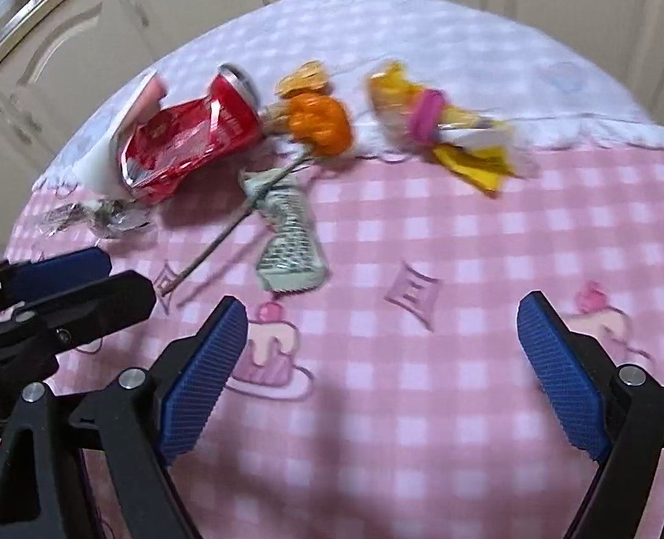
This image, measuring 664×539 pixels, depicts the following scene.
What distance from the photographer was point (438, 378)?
0.158 meters

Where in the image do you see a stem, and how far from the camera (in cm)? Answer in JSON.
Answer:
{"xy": [239, 216], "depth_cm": 21.8}

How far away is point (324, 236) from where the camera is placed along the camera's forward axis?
20.2 centimetres

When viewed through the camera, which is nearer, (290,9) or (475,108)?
(475,108)

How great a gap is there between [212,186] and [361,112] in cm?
10.7

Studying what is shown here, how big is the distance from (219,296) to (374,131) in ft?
0.425

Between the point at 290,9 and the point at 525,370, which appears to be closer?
the point at 525,370

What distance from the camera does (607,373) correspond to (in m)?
0.068

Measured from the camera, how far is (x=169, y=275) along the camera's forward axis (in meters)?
0.222

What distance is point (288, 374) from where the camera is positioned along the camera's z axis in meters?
0.178

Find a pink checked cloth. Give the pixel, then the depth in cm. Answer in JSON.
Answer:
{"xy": [505, 246], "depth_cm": 17.1}

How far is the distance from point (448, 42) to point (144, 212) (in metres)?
0.245

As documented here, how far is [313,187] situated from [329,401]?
0.117 meters

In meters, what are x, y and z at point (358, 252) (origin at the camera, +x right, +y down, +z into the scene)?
(0.013, -0.008, 0.193)

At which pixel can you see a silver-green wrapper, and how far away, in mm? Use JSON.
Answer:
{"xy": [289, 239], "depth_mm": 190}

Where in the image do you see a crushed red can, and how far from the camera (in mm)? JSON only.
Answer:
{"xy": [190, 139], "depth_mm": 223}

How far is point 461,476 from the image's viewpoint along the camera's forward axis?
13.9cm

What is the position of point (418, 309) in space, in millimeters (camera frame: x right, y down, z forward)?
(38, 19, 173)

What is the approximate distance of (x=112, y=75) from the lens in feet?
2.854

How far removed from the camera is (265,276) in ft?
0.624

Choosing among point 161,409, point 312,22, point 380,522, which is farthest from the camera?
point 312,22

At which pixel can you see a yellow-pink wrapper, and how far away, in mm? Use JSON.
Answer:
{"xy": [436, 120], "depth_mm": 181}
